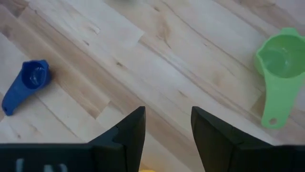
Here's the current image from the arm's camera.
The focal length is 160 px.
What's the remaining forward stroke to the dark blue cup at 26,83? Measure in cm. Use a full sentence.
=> For the fingertips to be even with the dark blue cup at 26,83, the arm must advance 16.2 centimeters.
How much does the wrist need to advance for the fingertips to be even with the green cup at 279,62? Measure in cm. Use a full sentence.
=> The forward distance from the fingertips along the tool axis to the green cup at 279,62 is 13.8 centimeters.
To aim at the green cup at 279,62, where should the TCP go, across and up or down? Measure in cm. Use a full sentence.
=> Before approaching the green cup at 279,62, the arm must first move 17.8 centimeters right and 1.0 centimeters up.
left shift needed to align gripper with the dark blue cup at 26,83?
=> Yes.
